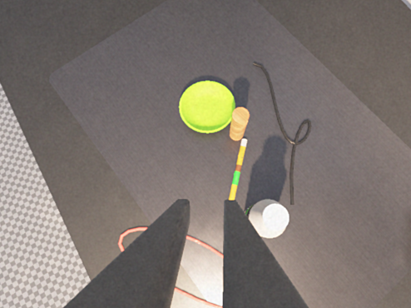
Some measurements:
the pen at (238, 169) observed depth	471 mm
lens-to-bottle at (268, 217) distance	320 mm
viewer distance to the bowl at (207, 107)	507 mm
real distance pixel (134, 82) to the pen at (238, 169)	259 mm
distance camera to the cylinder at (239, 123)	413 mm
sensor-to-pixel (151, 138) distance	500 mm
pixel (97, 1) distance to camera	580 mm
